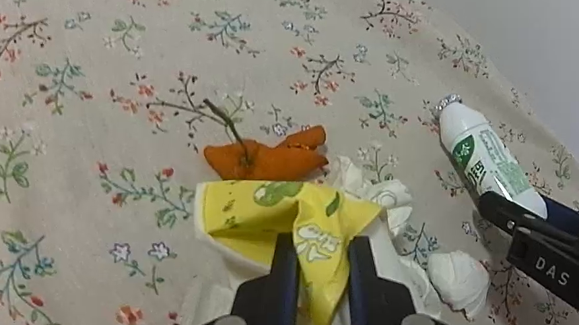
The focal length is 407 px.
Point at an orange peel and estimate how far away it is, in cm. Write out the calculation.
Position in the image: (267, 158)
Endpoints: (215, 171), (321, 150)
Apparent size = sqrt((321 - 215)**2 + (171 - 150)**2) = 108 px
Real size ~ 6.1 cm
Distance from the camera = focal length * real size / apparent size = 407 * 6.1 / 108 = 23.0 cm
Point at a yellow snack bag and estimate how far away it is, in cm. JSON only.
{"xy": [274, 211], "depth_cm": 12.3}
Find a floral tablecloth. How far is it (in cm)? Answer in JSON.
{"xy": [9, 129], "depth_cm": 16.4}
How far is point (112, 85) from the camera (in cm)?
20.8
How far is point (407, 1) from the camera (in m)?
0.40
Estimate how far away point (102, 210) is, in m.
0.17
